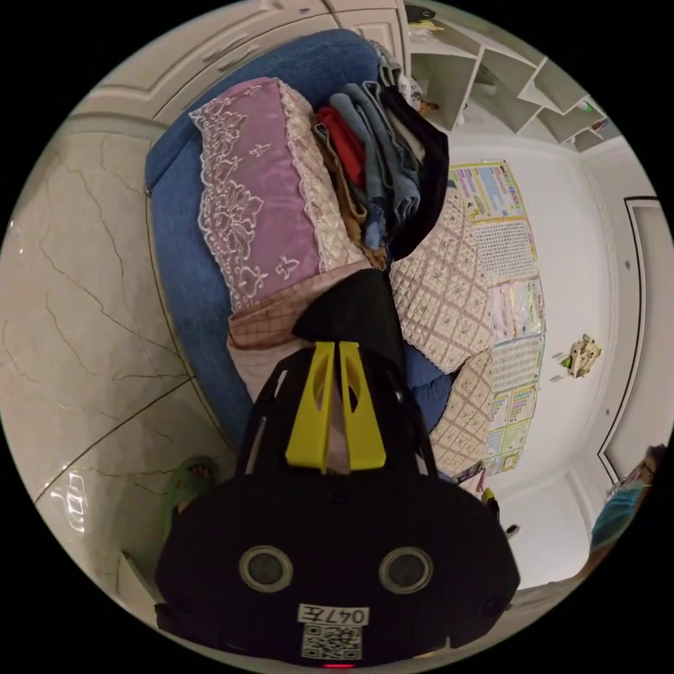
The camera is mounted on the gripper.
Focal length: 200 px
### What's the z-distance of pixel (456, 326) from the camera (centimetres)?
130.3 cm

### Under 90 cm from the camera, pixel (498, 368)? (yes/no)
No

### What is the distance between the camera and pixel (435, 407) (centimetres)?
147.6 cm

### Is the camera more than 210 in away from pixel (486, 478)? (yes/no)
No

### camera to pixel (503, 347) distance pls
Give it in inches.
72.5 in

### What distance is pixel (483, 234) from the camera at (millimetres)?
1546 mm

